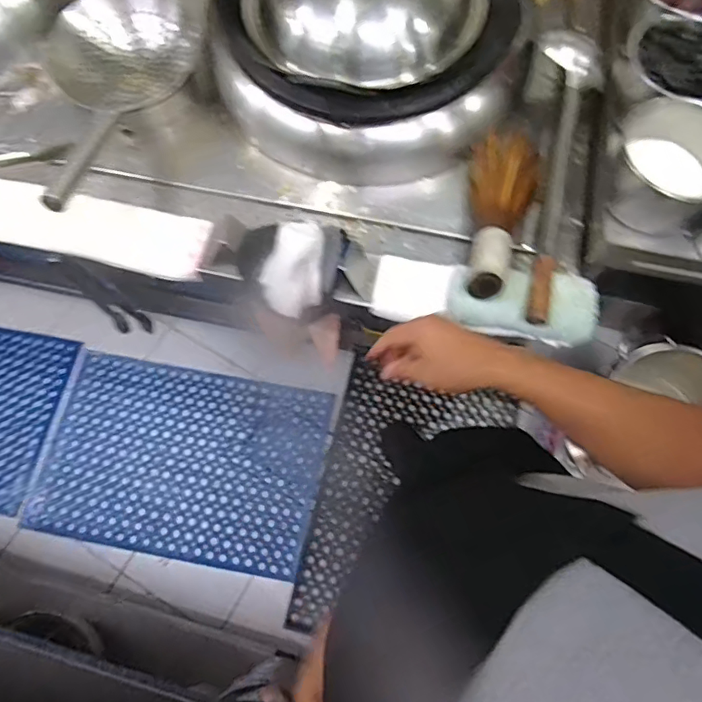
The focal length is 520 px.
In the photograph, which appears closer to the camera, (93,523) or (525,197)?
(525,197)

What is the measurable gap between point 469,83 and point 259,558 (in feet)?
4.217

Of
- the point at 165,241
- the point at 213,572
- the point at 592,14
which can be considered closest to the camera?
the point at 165,241

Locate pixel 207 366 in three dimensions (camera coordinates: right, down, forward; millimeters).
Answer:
(-446, 43, 1659)

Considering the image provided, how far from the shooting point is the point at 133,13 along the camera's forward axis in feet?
2.709

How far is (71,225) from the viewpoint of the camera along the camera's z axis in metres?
0.798

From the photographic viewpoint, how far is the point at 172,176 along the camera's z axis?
2.999 ft

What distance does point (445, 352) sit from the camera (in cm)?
52.5

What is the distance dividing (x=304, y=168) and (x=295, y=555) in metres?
1.066

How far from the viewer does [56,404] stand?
1.643m

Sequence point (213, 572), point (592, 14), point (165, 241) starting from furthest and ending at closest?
point (213, 572) → point (592, 14) → point (165, 241)

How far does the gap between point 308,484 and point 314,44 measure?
1.128 metres

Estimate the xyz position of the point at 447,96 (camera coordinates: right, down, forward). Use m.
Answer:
(0.143, -0.377, 0.740)

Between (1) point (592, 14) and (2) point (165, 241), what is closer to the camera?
(2) point (165, 241)

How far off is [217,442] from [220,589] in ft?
1.276

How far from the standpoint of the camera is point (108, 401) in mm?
1627

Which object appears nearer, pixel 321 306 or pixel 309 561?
pixel 321 306

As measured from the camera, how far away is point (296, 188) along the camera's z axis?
2.857 feet

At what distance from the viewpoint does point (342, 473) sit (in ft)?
4.962

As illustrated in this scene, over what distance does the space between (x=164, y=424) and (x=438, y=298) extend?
1153mm

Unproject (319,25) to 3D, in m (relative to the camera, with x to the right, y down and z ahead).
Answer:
(-0.048, -0.504, 0.777)

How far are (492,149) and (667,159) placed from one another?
0.823 ft

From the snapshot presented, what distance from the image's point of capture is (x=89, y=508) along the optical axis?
1541 millimetres
